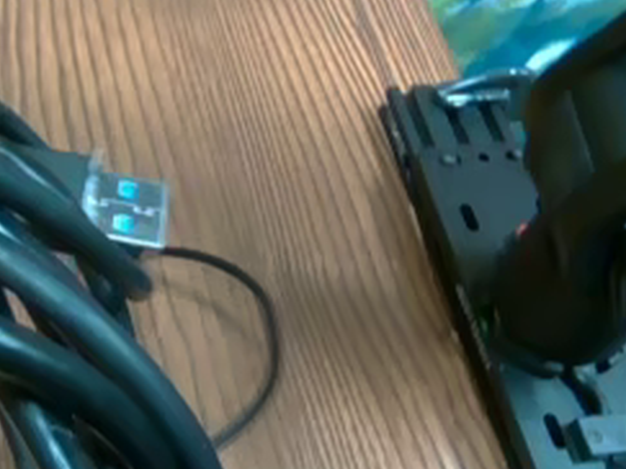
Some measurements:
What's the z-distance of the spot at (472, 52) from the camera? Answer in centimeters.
110.3

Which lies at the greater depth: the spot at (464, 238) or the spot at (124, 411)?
spot at (464, 238)

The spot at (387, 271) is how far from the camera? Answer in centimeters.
43.1

